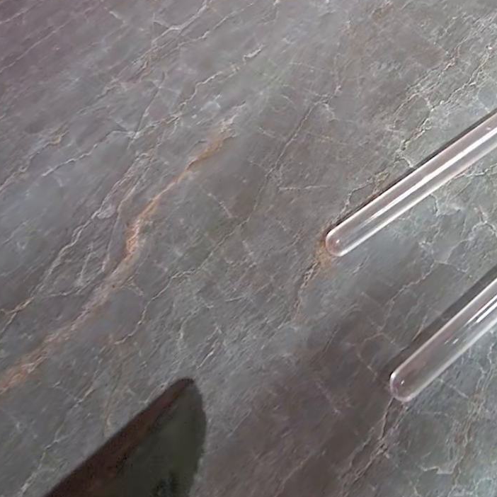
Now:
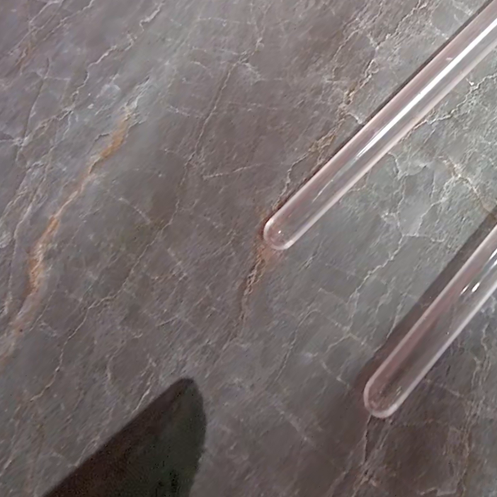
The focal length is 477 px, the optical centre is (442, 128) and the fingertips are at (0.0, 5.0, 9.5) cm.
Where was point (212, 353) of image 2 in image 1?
[269, 330]
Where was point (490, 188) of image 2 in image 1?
out of view
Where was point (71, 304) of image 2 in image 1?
[157, 271]
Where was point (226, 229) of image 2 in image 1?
[292, 233]
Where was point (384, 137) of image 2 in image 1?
[429, 181]
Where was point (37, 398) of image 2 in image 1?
[120, 343]
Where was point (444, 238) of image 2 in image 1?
[467, 269]
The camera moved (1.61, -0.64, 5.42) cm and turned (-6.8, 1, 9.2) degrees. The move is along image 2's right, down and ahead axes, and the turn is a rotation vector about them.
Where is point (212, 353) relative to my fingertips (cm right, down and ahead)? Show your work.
In image 1: (269, 330)
Lens distortion: small
Corrected for the turn = (269, 330) rotated by (6.8, -1, -9.2) degrees = (296, 292)
Parallax in x = 296 - 212 = 84 px
Pixels from centre = 296 - 442 = -146 px
Depth = (focal length × move right - pixels from centre × move ahead) / parallax = (477 × 1.61 - (-146) × 5.42) / 84 = (767.97 - (-791.32)) / 84 = 1559.29 / 84 = 18.6 cm
Right of the camera ≈ -9.0 cm
Down from the camera ≈ 8.2 cm
From the fingertips = (right, down, depth) - fingertips = (-9.0, 8.2, 18.6) - (0.0, 5.0, 9.5) = (-9.0, 3.2, 9.1) cm
Between the fingers? no
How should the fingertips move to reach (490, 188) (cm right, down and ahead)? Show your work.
In image 1: out of view, so can't triangulate
Estimated depth ≈ 19.6 cm
Right of the camera ≈ 2.0 cm
Down from the camera ≈ 2.3 cm
From the fingertips = (right, down, depth) - fingertips = (2.0, 2.3, 19.6) - (0.0, 5.0, 9.5) = (2.0, -2.7, 10.1) cm
Between the fingers? no
